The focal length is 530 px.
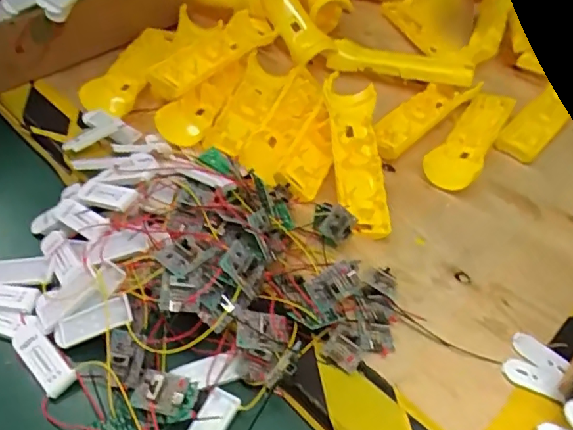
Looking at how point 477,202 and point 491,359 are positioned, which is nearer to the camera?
point 491,359

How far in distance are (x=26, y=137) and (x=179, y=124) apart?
14.2 cm

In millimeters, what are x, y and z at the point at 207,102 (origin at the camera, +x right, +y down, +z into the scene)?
(-73, -105, 492)

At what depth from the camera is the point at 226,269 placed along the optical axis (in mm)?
350

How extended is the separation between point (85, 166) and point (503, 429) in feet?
1.24

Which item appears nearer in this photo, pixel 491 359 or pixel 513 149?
pixel 491 359

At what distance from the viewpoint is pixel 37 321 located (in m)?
0.38

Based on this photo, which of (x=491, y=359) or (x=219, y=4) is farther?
(x=219, y=4)

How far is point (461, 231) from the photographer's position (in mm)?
449

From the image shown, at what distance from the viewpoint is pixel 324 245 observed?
425mm

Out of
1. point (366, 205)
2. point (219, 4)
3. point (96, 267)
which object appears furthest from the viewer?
point (219, 4)

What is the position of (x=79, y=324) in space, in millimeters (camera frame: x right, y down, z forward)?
(-144, 76, 366)

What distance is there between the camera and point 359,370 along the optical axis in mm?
359

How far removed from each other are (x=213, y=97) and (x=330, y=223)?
0.18 metres

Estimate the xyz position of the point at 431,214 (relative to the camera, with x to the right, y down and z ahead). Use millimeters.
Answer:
(126, 0, 459)

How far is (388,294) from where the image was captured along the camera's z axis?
39.3 centimetres

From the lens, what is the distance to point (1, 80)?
0.50 m

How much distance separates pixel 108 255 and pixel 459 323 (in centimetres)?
26.4

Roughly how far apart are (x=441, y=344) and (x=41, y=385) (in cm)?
27.7

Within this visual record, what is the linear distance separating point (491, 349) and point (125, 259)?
0.27 meters

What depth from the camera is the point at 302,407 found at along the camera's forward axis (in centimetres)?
34.1

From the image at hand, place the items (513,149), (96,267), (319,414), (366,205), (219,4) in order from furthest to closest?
(219,4) > (513,149) > (366,205) > (96,267) > (319,414)

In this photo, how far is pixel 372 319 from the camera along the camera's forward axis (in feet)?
1.25
